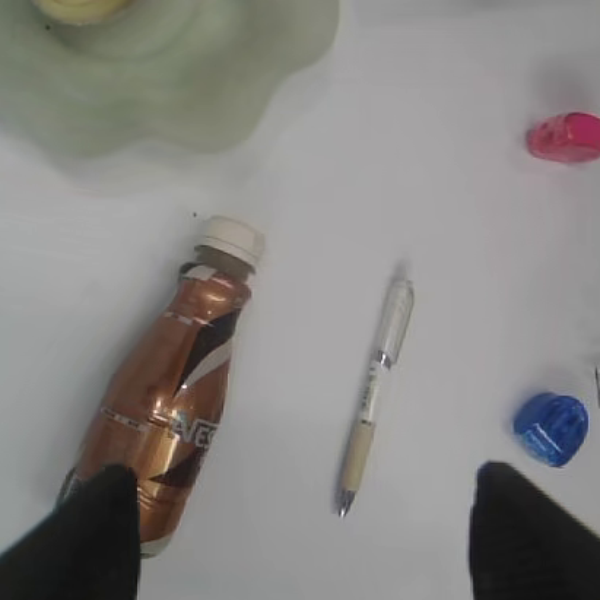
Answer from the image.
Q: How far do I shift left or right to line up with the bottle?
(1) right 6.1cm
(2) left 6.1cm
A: (2) left 6.1cm
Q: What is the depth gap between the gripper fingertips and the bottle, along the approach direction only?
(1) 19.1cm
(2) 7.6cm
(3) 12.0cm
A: (1) 19.1cm
